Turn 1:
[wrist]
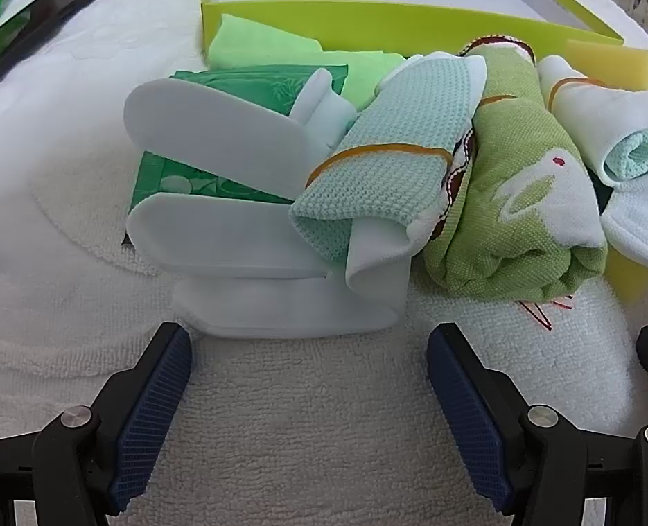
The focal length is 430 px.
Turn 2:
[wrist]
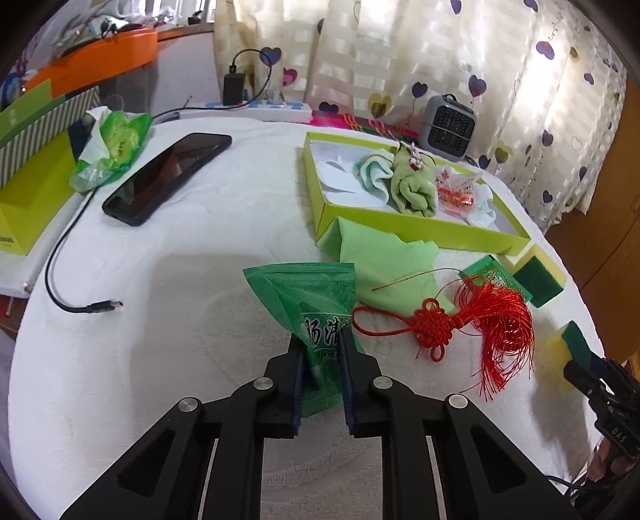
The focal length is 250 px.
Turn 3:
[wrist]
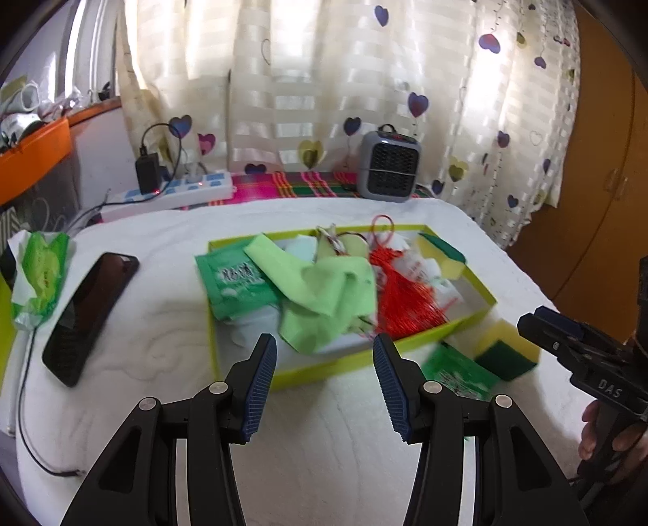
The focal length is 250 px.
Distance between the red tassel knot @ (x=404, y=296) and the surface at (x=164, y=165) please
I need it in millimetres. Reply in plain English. Estimated: 495 mm.
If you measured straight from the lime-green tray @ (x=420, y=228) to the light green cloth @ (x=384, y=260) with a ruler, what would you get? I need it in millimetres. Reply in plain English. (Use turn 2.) Somewhere around 51 mm.
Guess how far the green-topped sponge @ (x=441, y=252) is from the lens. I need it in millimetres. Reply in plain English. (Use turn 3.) I'd estimate 248 mm.
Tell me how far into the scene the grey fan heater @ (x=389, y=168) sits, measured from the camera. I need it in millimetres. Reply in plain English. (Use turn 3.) Roughly 408 mm from the viewpoint.
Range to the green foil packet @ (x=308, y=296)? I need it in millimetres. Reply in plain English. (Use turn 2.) Close to 115 mm.
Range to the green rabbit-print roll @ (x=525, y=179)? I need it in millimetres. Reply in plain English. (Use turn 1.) Approximately 106 mm.
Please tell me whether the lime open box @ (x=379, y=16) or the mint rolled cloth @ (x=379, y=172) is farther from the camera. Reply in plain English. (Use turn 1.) The lime open box is more distant.
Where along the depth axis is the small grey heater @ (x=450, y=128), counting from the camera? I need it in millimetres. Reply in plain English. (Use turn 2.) 389 mm.
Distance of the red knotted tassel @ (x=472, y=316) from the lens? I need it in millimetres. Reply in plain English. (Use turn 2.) It's about 150 mm away.
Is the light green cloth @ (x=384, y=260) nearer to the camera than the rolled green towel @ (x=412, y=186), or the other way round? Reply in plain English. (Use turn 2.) The light green cloth is nearer.
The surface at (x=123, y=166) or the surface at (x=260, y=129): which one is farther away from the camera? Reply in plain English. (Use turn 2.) The surface at (x=260, y=129).
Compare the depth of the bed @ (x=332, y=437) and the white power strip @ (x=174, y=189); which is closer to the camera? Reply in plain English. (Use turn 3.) The closer one is the bed.
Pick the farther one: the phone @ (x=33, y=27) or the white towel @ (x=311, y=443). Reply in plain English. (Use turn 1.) The phone is the farther one.
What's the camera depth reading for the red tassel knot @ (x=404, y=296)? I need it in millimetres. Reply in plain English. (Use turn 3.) The red tassel knot @ (x=404, y=296) sits about 211 mm away.
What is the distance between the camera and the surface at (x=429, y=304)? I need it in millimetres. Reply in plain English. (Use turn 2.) Estimated at 166 mm.
